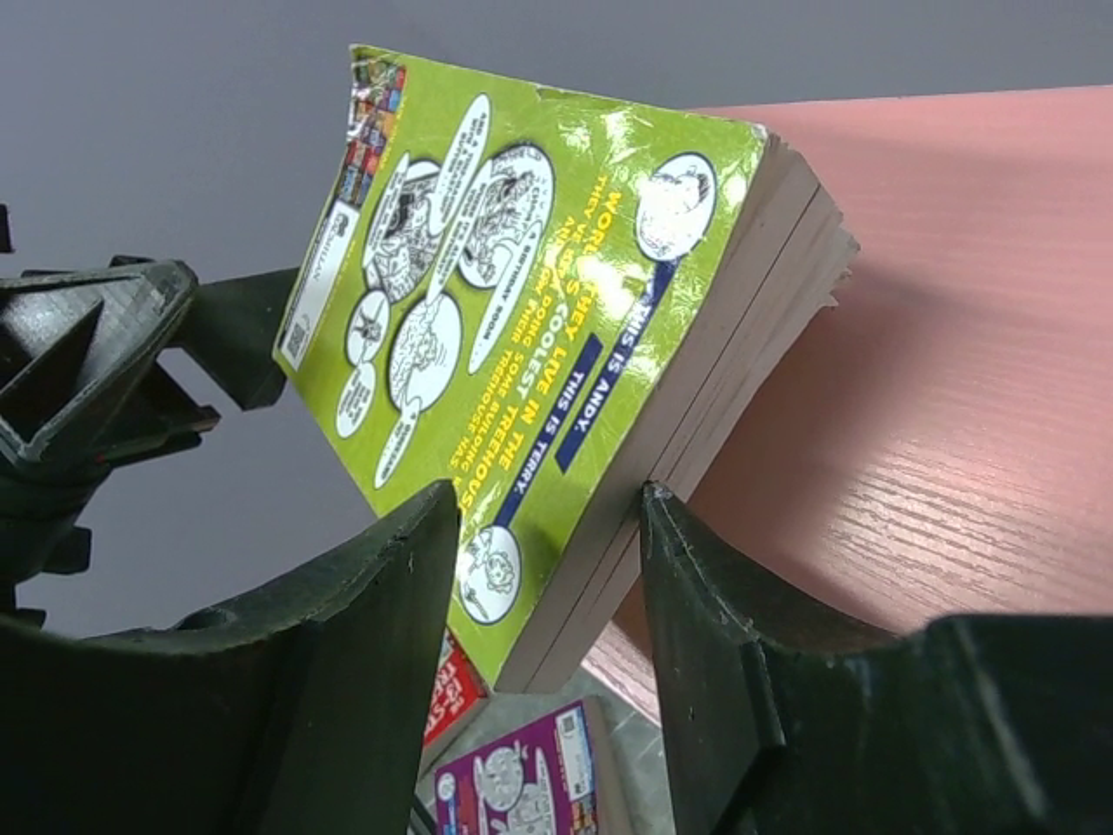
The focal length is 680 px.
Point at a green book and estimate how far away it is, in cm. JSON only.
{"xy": [553, 286], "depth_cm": 16.0}
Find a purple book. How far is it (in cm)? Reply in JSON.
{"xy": [531, 781], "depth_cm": 58.4}
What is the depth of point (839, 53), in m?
0.497
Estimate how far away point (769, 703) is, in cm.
5.2
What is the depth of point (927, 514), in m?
0.145
